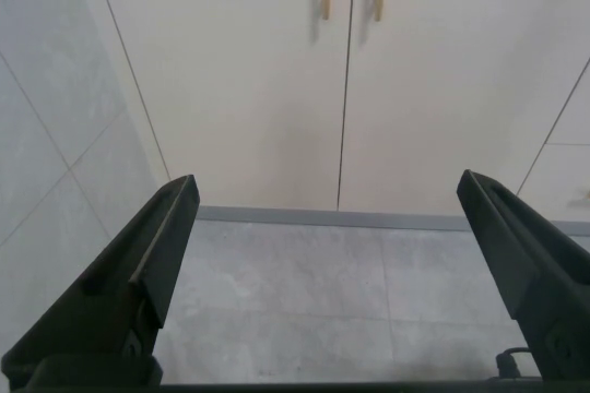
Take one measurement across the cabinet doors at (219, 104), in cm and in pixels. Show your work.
Physical size ≈ 38.1 cm
Opposite edges: (148, 104), (342, 104)
Size in pixels = 342 - 148 = 194 px
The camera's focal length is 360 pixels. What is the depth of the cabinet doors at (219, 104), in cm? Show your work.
Depth = focal length × physical size / size in pixels = 360 × 38.1 / 194 = 70.7 cm
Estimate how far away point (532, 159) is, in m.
0.74
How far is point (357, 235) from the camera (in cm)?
97.5
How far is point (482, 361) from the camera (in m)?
0.72
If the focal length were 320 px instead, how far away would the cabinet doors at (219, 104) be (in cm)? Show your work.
Depth = focal length × physical size / size in pixels = 320 × 38.1 / 194 = 62.8 cm
